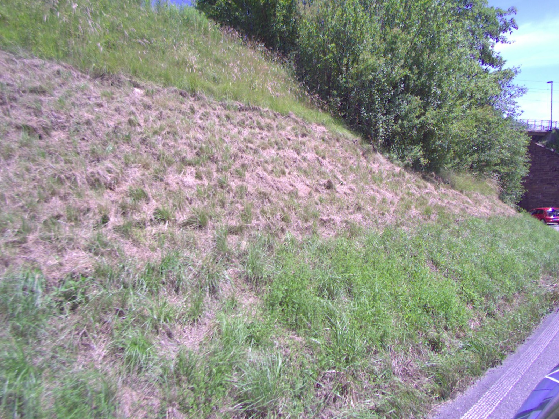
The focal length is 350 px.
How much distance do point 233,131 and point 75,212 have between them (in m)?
3.38

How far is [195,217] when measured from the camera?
3574 mm

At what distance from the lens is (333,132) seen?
27.4ft

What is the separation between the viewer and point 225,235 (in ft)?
11.5

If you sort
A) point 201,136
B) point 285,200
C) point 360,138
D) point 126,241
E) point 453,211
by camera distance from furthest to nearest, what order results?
point 360,138 > point 453,211 > point 201,136 > point 285,200 > point 126,241

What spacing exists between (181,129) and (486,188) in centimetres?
1156

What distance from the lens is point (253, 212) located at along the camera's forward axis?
4106 millimetres

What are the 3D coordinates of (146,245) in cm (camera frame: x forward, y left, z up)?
(302, 116, -31)

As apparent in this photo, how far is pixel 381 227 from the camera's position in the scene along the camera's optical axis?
511 cm

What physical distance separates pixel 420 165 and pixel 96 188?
8776 mm

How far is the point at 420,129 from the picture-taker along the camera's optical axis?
9317mm

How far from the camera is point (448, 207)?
737cm

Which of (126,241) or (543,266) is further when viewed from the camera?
(543,266)

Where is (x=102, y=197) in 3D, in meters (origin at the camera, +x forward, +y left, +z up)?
(3.24, 1.66, 0.11)

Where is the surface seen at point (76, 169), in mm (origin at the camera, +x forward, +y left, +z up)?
(3434, 2018, 381)

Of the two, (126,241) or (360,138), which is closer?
(126,241)

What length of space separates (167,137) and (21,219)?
2.46 meters

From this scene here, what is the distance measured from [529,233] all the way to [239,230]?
28.1ft

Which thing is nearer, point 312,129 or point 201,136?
point 201,136

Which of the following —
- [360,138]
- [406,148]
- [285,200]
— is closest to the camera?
[285,200]

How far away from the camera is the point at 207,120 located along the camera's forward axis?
5.80 m

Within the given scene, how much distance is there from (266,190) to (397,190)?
11.5 feet

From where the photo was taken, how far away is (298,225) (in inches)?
168
